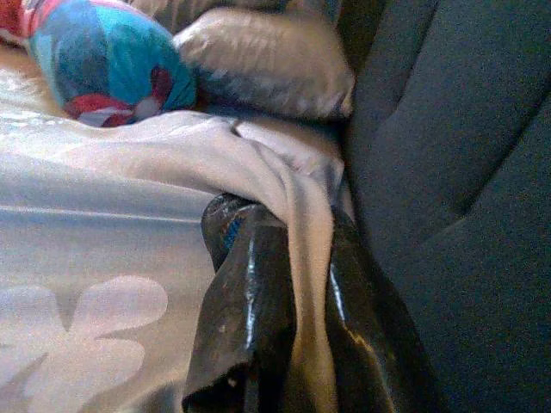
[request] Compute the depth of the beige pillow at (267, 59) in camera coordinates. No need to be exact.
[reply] about 0.64 m
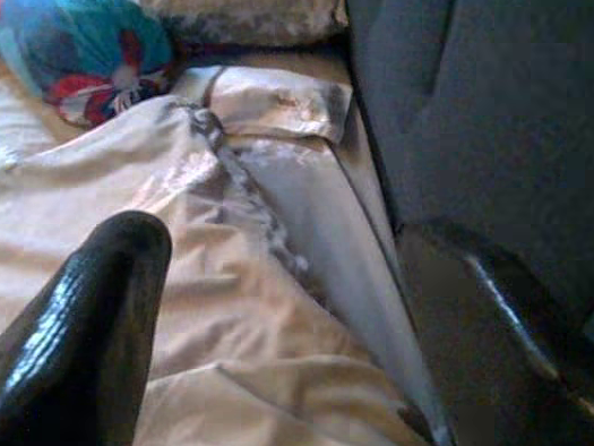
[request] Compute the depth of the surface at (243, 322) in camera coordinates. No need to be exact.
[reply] about 0.29 m
